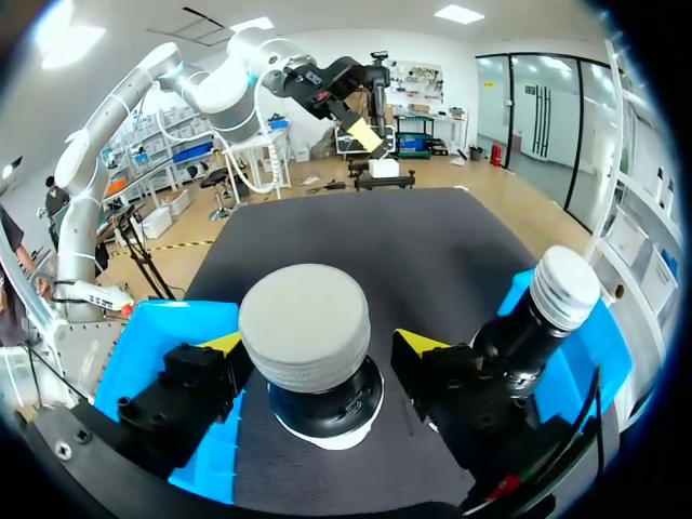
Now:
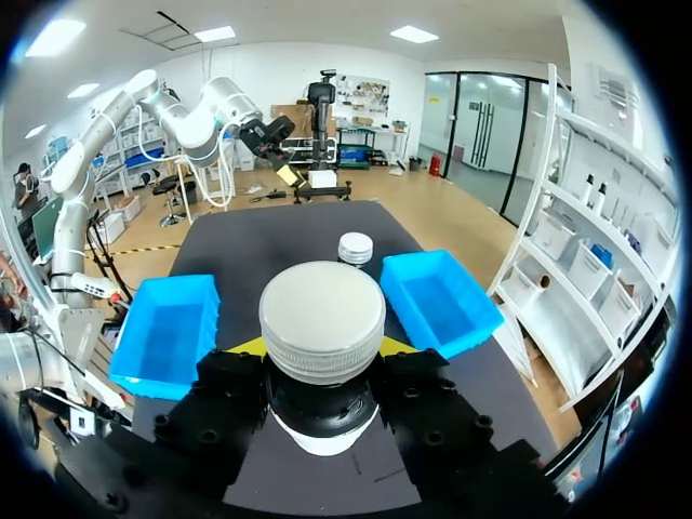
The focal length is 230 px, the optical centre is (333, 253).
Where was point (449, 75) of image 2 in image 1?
[500, 57]
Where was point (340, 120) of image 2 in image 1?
[396, 107]
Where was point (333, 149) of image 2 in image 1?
[392, 138]
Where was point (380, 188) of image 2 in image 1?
[442, 178]
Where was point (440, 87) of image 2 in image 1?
[493, 70]
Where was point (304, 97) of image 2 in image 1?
hidden
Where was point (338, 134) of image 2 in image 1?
[396, 122]
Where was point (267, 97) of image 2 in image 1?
hidden
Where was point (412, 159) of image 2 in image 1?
[473, 148]
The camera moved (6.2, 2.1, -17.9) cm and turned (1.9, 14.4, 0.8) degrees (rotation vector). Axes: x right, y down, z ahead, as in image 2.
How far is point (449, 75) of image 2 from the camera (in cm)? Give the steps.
Same point in image 1: (500, 57)
Lens distortion: too large to triangulate
Estimated depth ≈ 303.4 cm
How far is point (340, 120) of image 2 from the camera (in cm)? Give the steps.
Same point in image 1: (396, 107)
Lens distortion: too large to triangulate
Estimated depth ≈ 386.8 cm
